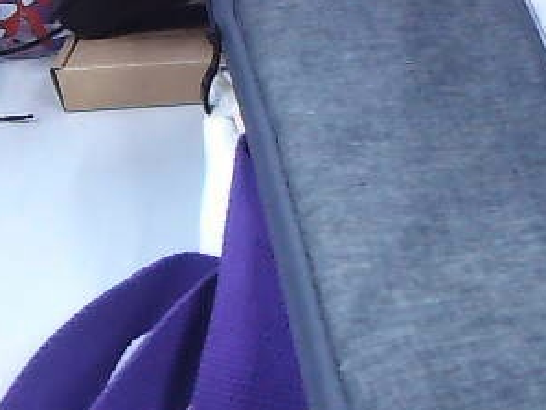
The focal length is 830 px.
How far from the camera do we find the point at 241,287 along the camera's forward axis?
233 mm

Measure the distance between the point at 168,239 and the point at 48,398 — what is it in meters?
0.144

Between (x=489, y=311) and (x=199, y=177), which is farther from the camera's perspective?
(x=199, y=177)

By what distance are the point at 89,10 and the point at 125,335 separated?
0.289 m

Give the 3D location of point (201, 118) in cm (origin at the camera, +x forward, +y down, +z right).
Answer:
(48.3, -4.9, -4.0)

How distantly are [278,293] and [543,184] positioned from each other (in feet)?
0.259

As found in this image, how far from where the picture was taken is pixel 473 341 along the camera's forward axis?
7.22 inches

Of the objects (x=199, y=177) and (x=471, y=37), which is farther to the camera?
(x=199, y=177)

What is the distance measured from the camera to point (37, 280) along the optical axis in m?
0.375

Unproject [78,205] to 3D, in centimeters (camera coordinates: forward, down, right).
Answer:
(42.3, 0.0, -9.3)

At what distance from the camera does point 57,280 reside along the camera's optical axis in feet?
1.223

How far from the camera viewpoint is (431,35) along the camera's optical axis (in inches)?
11.42

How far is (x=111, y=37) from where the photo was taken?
52.6cm

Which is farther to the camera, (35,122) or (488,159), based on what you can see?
(35,122)

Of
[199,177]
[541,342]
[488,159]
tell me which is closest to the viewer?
[541,342]

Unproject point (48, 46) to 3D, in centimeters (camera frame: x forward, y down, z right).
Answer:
(58.2, -10.4, -14.6)

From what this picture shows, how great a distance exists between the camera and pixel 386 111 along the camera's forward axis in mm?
257

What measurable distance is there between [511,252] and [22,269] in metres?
0.246

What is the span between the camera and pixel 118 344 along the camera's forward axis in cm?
26.5

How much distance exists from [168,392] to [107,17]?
1.075ft

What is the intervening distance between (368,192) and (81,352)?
102 mm

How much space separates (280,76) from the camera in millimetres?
275

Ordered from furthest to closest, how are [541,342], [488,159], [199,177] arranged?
1. [199,177]
2. [488,159]
3. [541,342]
